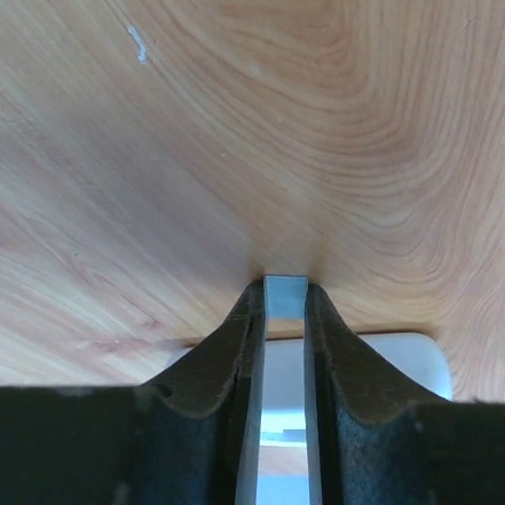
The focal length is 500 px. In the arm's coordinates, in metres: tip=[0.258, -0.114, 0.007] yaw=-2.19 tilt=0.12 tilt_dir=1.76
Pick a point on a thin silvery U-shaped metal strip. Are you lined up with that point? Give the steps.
Thin silvery U-shaped metal strip: pixel (284, 293)
Going straight down, the gripper lands at: (286, 290)
Error right in the image ≈ 0.000 m
Error up in the image ≈ 0.002 m
Image right, in the arm's axes = (cos(yaw), sin(yaw)) = (cos(-2.19), sin(-2.19)) = (-0.580, -0.814)
Image up, in the arm's axes = (-sin(yaw), cos(yaw)) = (0.814, -0.580)
Move = error right × image right + error up × image up = 0.000 × (-0.580, -0.814) + 0.002 × (0.814, -0.580) = (0.002, -0.001) m
Goal = tip + move = (0.258, -0.114) + (0.002, -0.001) = (0.260, -0.115) m
Length of the move = √(0.002² + (-0.001)²) = 0.002 m
Lined up (within 0.02 m)? 0.002 < 0.02, so yes
